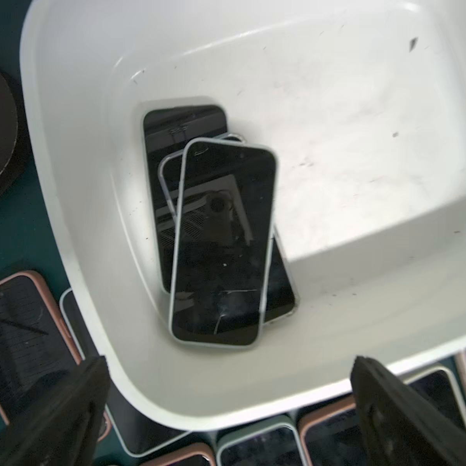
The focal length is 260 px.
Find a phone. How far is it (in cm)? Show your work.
Pixel: (223, 235)
Edges: (215, 345), (230, 141)
Size in the image = √((230 − 215)² + (345 − 141)²) = 205 px
Physical size ≈ 14.1 cm
Depth = focal length × physical size ÷ size in the image = 260 × 14.1 ÷ 205 = 17.9 cm
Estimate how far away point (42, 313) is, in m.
0.221
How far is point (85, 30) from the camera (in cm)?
16.9
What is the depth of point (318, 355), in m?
0.187
